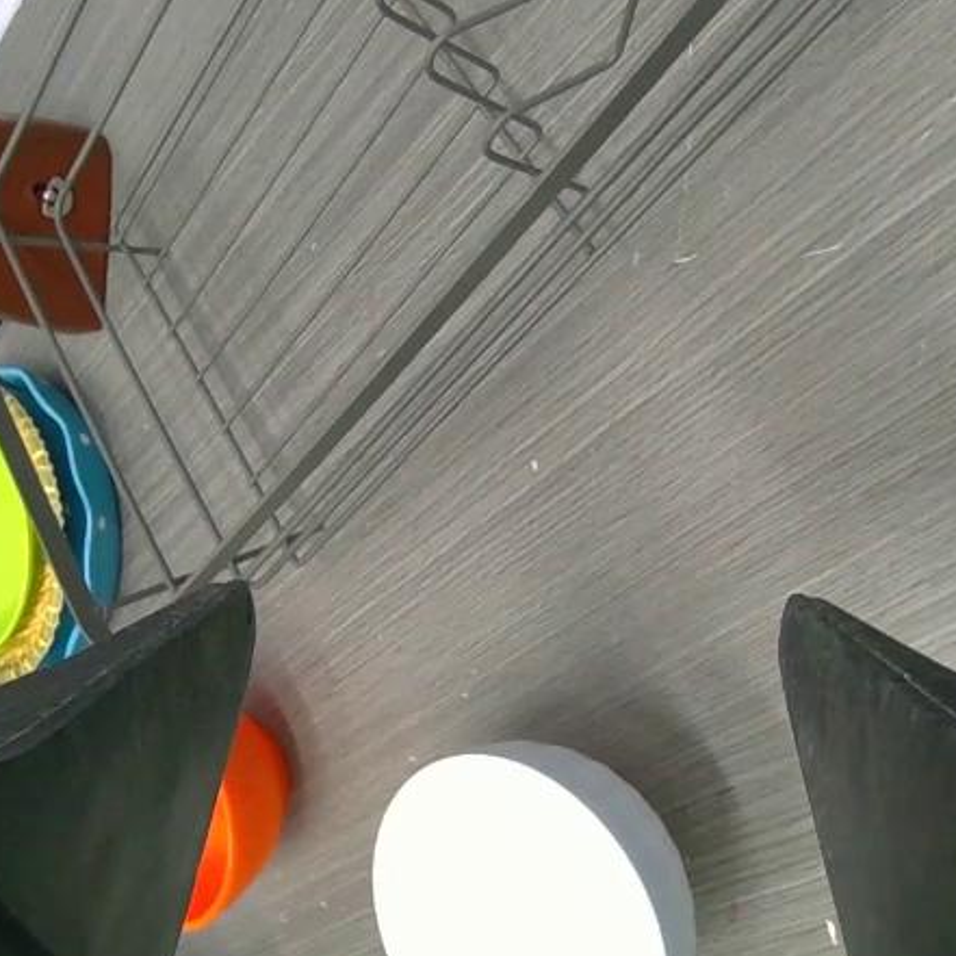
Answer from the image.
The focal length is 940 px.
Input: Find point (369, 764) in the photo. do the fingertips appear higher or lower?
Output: In the photo, the fingertips appear higher than point (369, 764).
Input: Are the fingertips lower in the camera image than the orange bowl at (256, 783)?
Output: No.
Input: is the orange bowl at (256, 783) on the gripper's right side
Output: No
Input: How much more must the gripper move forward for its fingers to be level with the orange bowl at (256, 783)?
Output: Around 8.9 centimeters to go.
